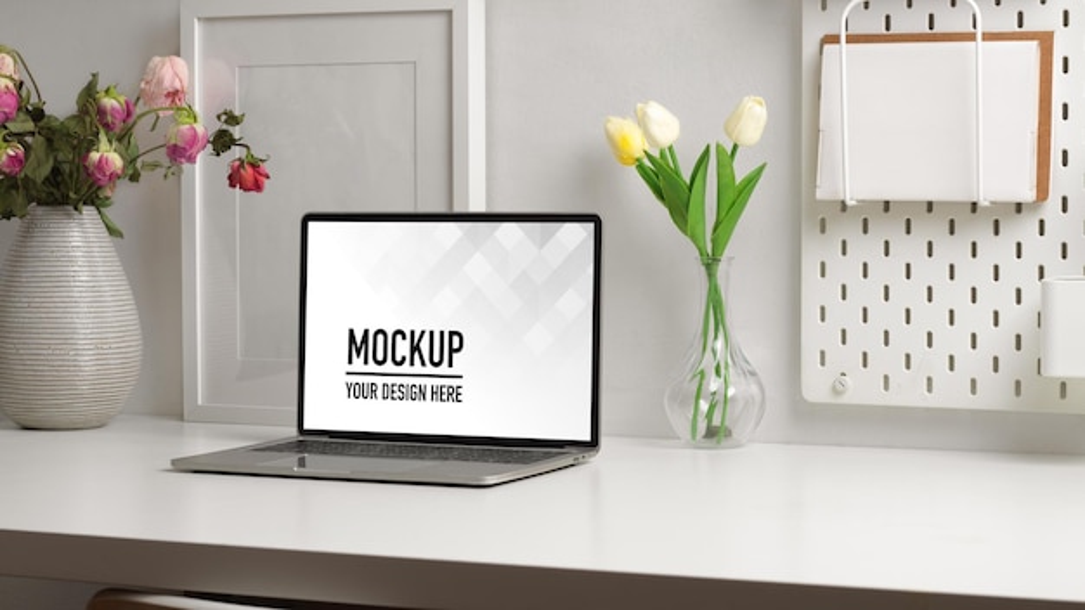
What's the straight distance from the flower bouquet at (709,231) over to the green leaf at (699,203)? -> 8.0cm.
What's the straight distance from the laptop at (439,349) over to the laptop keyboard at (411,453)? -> 12.0cm.
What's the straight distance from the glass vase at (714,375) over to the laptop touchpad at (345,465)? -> 39.8cm.
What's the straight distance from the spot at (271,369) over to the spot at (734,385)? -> 53.5cm.
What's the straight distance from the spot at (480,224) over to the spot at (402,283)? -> 10.0cm.
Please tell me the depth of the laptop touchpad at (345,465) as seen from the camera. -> 223.7cm.
